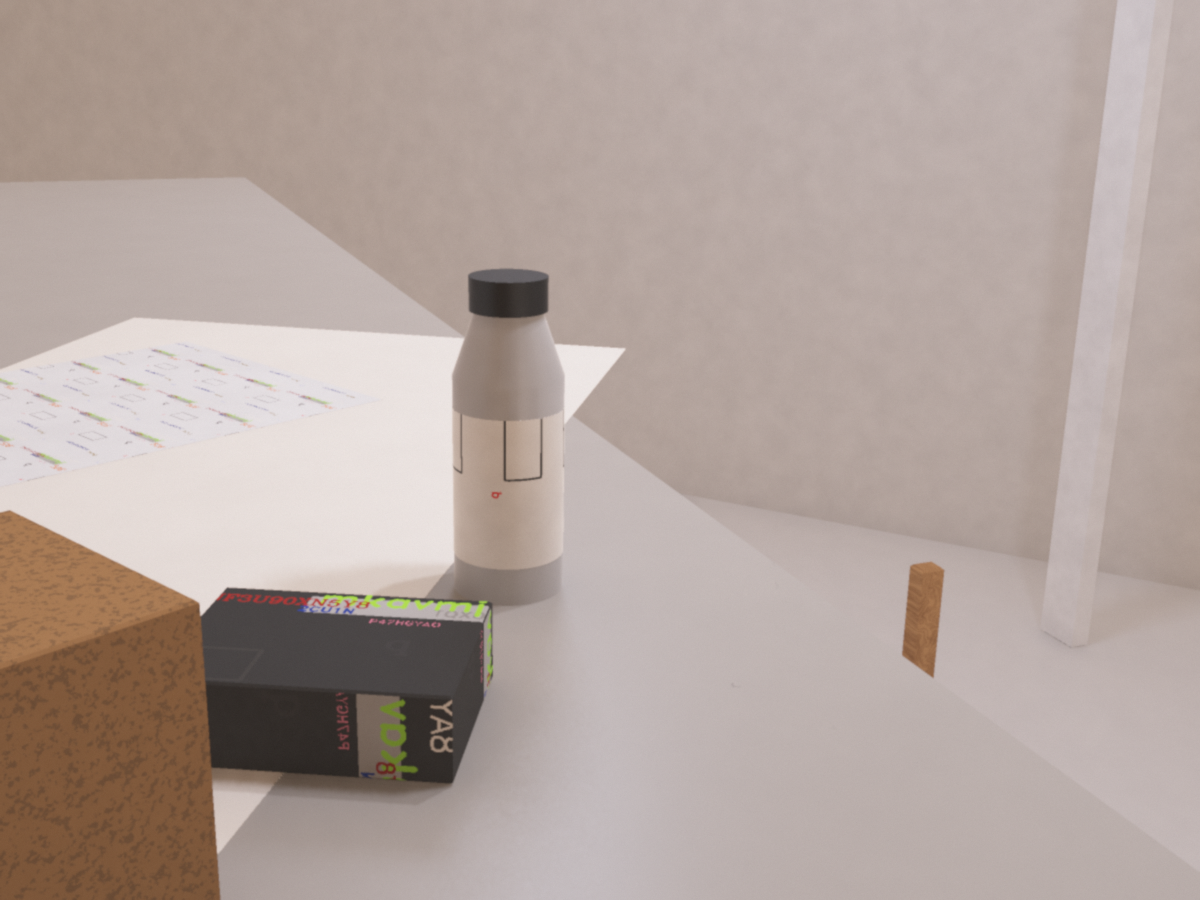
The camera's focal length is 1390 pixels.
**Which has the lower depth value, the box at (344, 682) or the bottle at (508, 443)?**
It's the box.

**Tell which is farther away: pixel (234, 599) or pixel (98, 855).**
I'd go with pixel (234, 599).

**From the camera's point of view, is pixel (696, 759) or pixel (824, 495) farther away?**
Pixel (824, 495) sits farther back.

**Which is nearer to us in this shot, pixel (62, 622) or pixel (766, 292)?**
Pretty sure it's pixel (62, 622).

